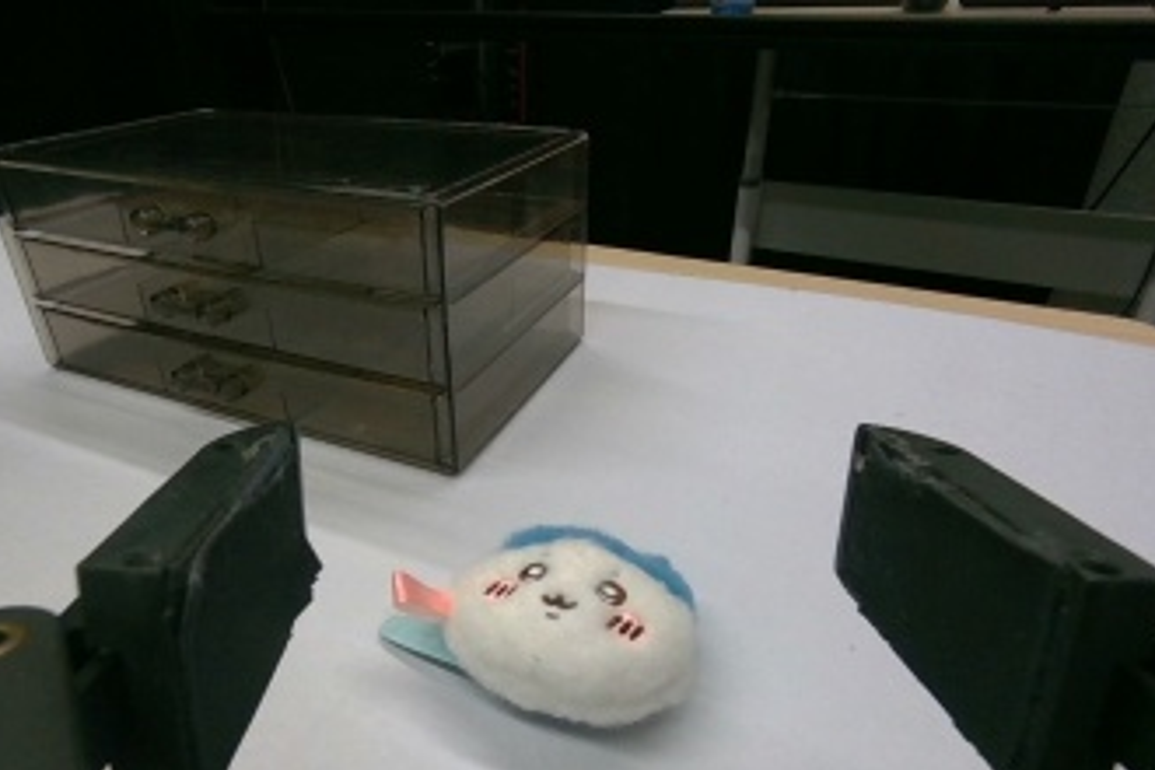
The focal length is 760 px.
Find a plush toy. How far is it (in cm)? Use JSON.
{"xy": [561, 621], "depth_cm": 18.1}
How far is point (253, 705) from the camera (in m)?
0.079
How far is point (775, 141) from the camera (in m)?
1.679
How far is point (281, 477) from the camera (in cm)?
8.7
